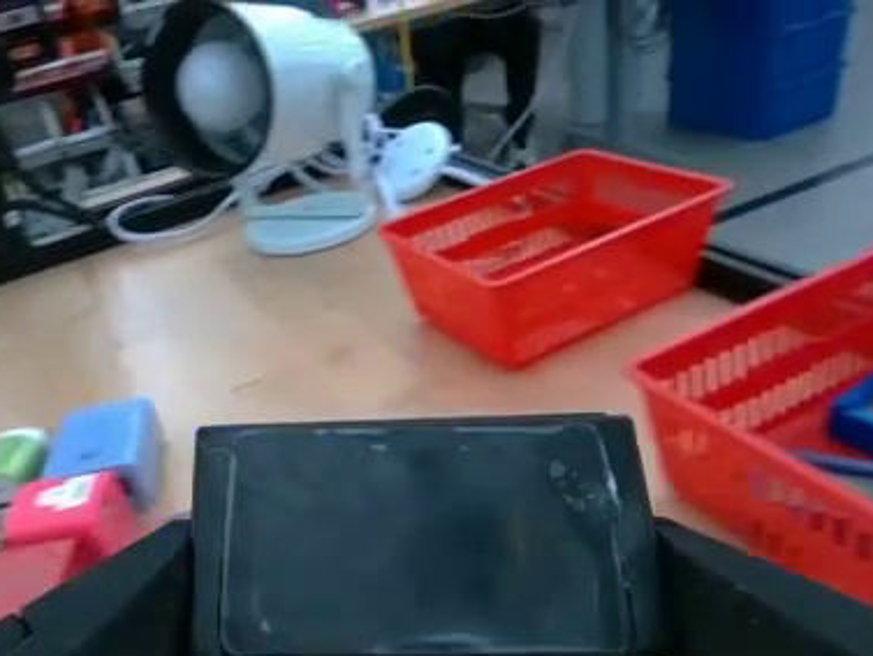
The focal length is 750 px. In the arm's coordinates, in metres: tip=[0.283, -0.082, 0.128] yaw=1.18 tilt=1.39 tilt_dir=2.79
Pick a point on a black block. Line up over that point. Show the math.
Black block: pixel (408, 545)
Going straight down, the gripper lands at: (416, 545)
Error right in the picture ~ 0.000 m
Error up in the picture ~ -0.012 m
Picture right, in the arm's axes = (cos(yaw), sin(yaw)) = (cos(1.18), sin(1.18)) = (0.381, 0.925)
Picture up, in the arm's axes = (-sin(yaw), cos(yaw)) = (-0.925, 0.381)
Move = error right * picture right + error up * picture up = 0.000 * (0.381, 0.925) + (-0.012) * (-0.925, 0.381) = (0.011, -0.005) m
New position = tip + move = (0.283, -0.082) + (0.011, -0.005) = (0.294, -0.087) m
Distance to move = sqrt(0.011**2 + (-0.005)**2) = 0.012 m
Lined up before moving (within 0.02 m)? 0.012 < 0.02, so yes
